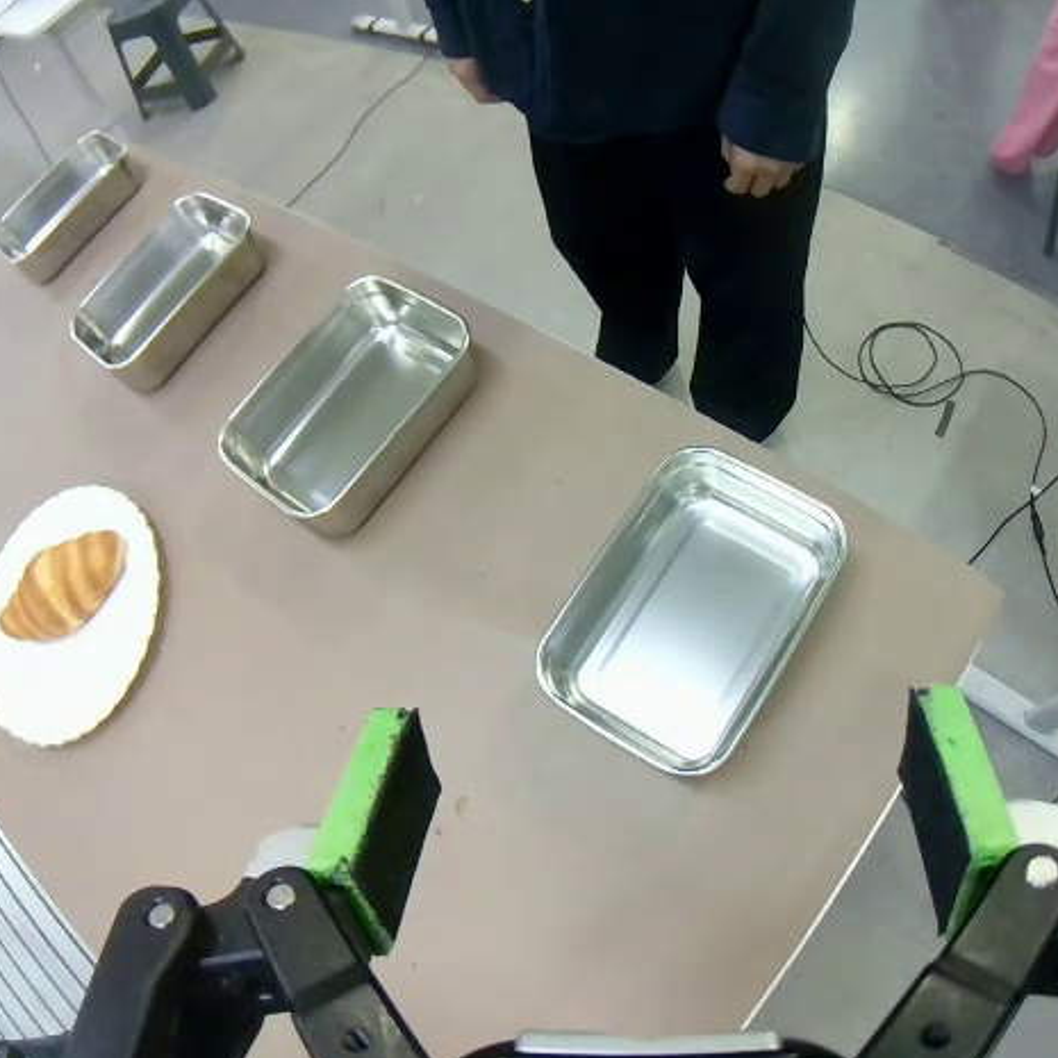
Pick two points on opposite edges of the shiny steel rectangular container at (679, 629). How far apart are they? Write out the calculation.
Physical size: about 13.0 cm
Edges: (603, 549), (783, 664)
Size in pixels = sqrt((783 - 603)^2 + (664 - 549)^2) = 214 px
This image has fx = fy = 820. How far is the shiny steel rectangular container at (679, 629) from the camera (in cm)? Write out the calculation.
Distance = focal length * physical size / size in pixels = 820 * 13.0 / 214 = 49.8 cm
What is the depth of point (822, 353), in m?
1.660
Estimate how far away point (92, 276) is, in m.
0.709
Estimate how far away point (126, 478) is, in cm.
60.6
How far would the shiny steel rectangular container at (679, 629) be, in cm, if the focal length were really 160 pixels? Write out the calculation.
Distance = focal length * physical size / size in pixels = 160 * 13.0 / 214 = 9.7 cm
